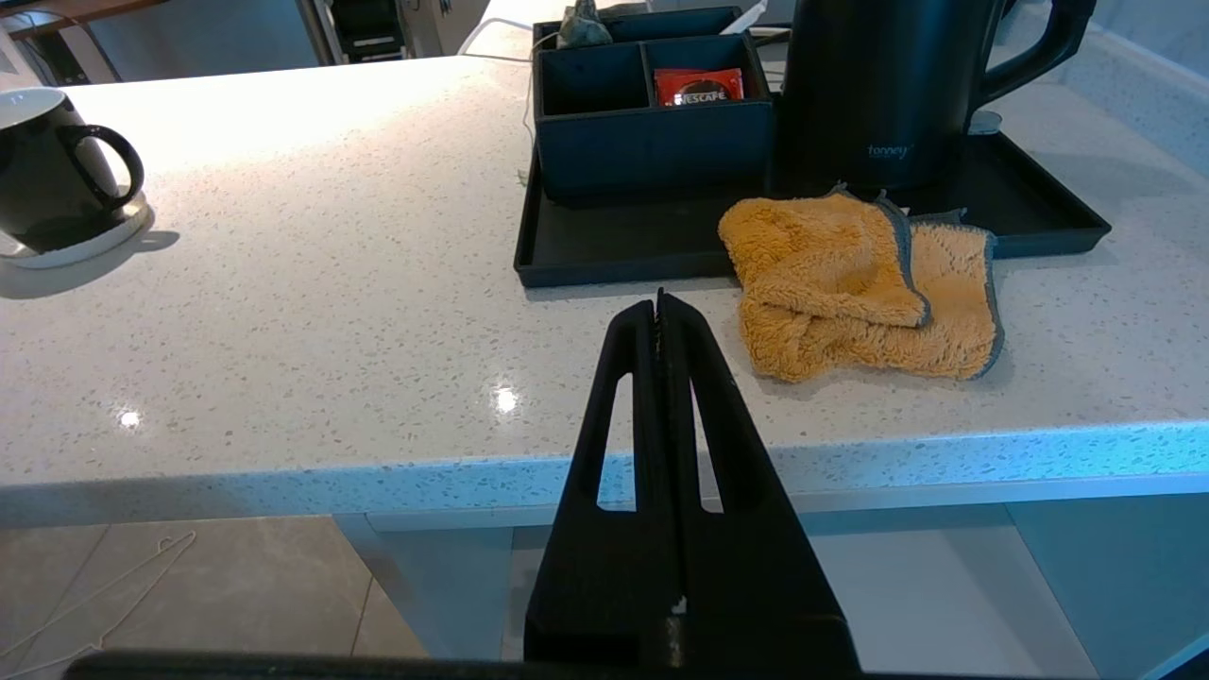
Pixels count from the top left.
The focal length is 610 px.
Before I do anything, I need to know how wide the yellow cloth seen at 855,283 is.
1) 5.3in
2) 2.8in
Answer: 1
